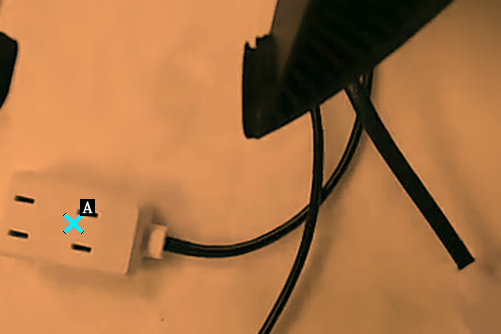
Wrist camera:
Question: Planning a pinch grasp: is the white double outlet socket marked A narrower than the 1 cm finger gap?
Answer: no

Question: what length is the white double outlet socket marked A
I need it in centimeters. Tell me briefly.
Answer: The estimated length of the white double outlet socket marked A is 5.3 cm.

